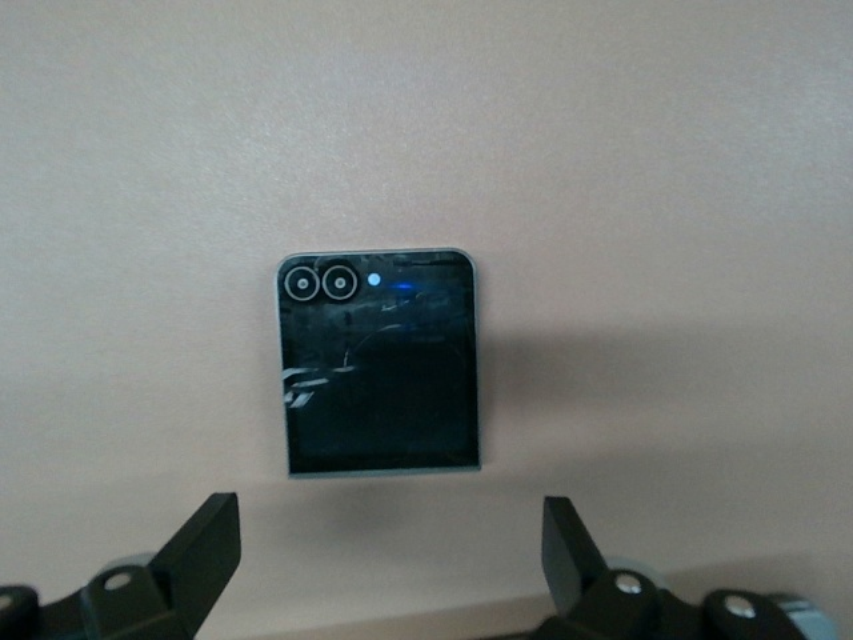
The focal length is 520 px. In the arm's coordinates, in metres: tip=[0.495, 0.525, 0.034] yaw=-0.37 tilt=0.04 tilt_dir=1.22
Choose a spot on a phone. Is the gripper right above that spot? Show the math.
Phone: pixel (377, 323)
Going straight down, the gripper lands at: (400, 472)
Error right in the picture ≈ -0.006 m
Error up in the picture ≈ 0.058 m
Picture right, in the arm's axes = (cos(yaw), sin(yaw)) = (cos(-0.37), sin(-0.37)) = (0.932, -0.362)
Picture up, in the arm's axes = (-sin(yaw), cos(yaw)) = (0.362, 0.932)
Move = error right × picture right + error up × picture up = -0.006 × (0.932, -0.362) + 0.058 × (0.362, 0.932) = (0.015, 0.056) m
New position = tip + move = (0.495, 0.525) + (0.015, 0.056) = (0.510, 0.581) m
Length of the move = √(0.015² + 0.056²) = 0.058 m
Lined up (within 0.02 m)? 0.058 ≥ 0.02, so no
